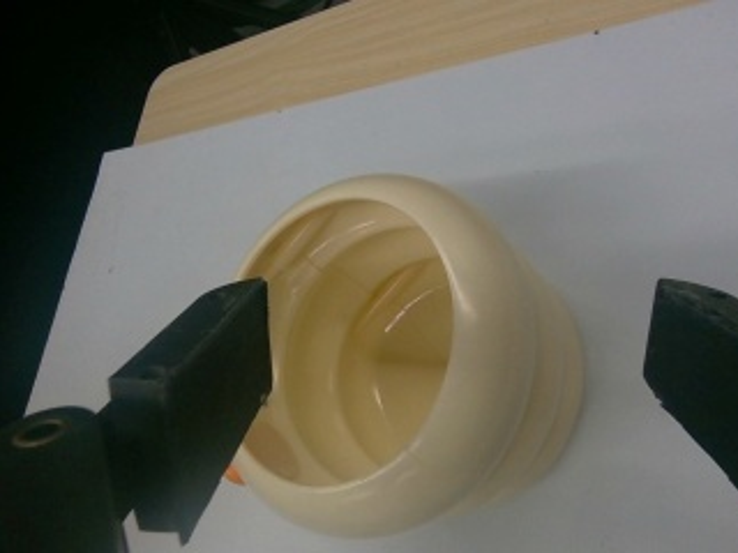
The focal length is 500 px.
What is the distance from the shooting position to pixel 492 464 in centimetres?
10.1

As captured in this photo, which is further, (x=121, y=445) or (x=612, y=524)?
(x=612, y=524)

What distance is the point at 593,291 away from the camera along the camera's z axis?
0.191m

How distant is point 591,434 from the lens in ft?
0.583

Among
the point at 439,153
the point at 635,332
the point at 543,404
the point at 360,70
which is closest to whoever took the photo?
the point at 543,404

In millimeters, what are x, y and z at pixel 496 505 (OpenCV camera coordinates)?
(50, 88, 189)

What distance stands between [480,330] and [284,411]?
86mm

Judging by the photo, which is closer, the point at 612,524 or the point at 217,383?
the point at 217,383

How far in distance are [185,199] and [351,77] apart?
142mm

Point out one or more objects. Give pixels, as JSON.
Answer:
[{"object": "cream ribbed ring-shaped plastic pot", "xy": [432, 369]}]

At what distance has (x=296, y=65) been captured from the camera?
36.8 centimetres

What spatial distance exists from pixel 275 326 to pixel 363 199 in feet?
0.197

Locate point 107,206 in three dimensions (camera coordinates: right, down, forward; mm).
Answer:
(-206, -56, 414)

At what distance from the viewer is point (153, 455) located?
0.219ft

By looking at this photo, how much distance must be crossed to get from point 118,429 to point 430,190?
0.274 feet

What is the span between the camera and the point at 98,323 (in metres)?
0.373

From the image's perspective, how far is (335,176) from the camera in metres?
0.287

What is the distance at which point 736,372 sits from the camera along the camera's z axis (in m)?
0.064
